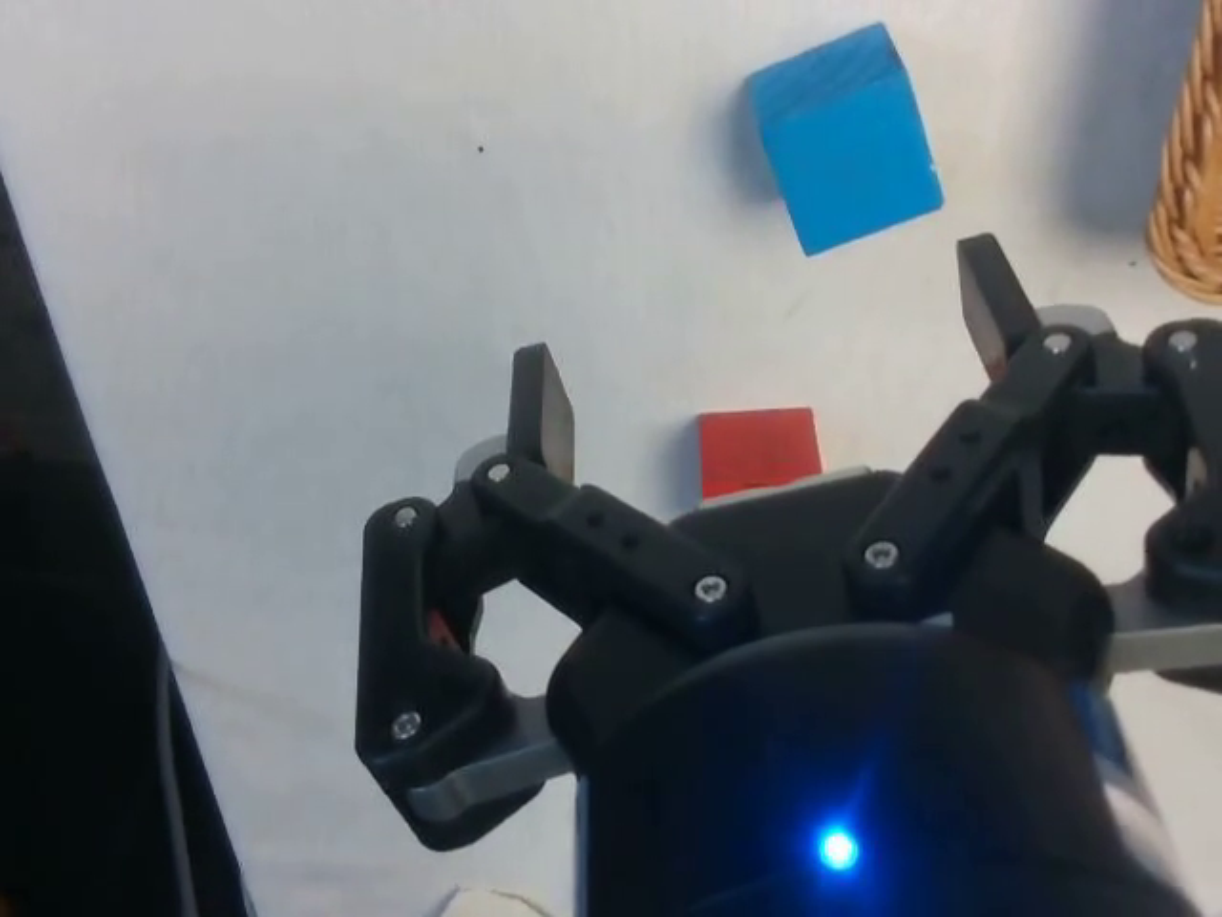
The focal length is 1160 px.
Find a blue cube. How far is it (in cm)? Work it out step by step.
Pixel: (844, 134)
Edge pixels: (812, 51), (879, 230)
Size in the image = √((879 − 812)² + (230 − 51)²) = 191 px
Real size ≈ 6.7 cm
Depth = focal length × real size ÷ size in the image = 1160 × 6.7 ÷ 191 = 40.7 cm
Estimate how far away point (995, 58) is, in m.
0.407
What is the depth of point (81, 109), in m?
0.432
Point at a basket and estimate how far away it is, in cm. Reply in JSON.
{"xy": [1188, 182], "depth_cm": 37.2}
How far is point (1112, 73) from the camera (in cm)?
40.9
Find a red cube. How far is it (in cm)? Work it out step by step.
Pixel: (758, 457)
Edge pixels: (700, 457), (818, 444)
Size in the image = √((818 − 700)² + (457 − 444)²) = 119 px
Real size ≈ 4.9 cm
Depth = focal length × real size ÷ size in the image = 1160 × 4.9 ÷ 119 = 47.8 cm
